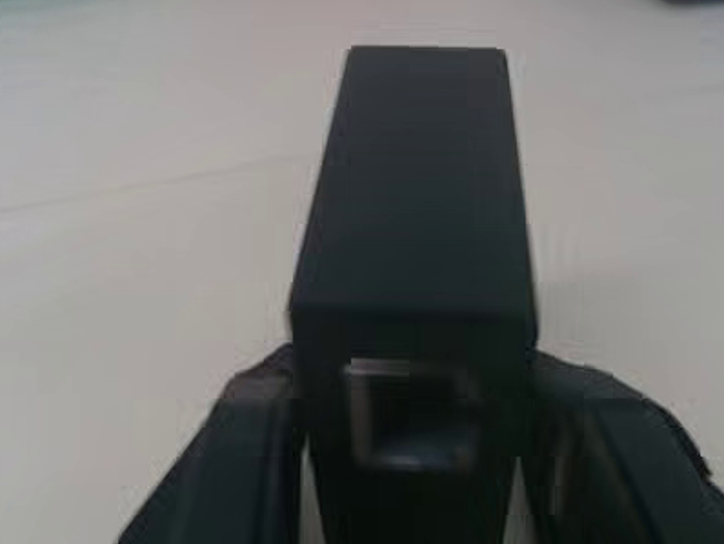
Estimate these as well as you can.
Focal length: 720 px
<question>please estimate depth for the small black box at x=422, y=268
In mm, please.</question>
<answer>Looks like 76 millimetres.</answer>
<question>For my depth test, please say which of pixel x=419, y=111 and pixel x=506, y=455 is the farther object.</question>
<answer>pixel x=419, y=111</answer>
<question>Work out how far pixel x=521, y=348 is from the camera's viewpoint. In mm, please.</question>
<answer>Approximately 71 millimetres.</answer>
